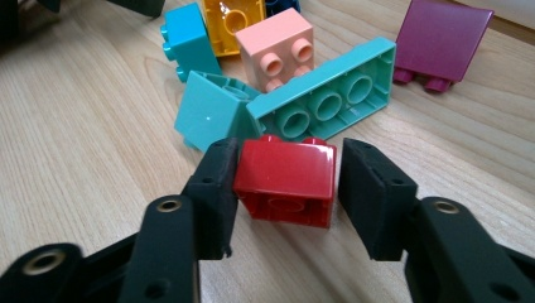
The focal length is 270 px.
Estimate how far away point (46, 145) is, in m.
0.155
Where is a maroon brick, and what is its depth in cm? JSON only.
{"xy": [446, 38], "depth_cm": 11.6}
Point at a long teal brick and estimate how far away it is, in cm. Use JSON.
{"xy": [328, 95], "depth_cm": 11.0}
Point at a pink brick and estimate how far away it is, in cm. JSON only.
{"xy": [278, 47], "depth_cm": 12.2}
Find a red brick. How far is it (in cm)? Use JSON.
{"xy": [287, 181], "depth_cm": 8.0}
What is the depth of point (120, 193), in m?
0.130
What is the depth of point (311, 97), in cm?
11.1
